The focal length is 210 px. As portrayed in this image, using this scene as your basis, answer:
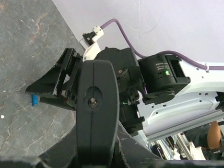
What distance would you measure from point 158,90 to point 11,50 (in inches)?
13.30

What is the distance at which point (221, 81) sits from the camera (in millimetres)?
417

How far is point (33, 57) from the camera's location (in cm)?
51.8

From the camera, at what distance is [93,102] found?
0.223 feet

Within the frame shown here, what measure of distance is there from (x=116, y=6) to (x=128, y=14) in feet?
0.174

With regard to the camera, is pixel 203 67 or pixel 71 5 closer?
pixel 203 67

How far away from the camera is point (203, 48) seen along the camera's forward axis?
0.749 metres

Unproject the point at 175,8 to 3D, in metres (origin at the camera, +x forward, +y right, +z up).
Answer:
(0.721, 0.213, 0.256)

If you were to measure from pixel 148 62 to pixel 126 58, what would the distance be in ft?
0.222

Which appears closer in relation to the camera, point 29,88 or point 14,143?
point 14,143

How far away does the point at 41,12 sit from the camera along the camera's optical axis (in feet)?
2.109

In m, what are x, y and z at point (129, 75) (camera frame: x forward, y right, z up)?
(0.339, 0.027, 0.012)

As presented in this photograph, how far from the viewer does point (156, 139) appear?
0.904 meters

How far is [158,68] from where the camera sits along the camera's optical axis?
1.206 ft

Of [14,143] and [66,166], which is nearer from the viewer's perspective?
[66,166]

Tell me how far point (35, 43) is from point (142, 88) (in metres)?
0.344

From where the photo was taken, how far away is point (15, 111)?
400mm
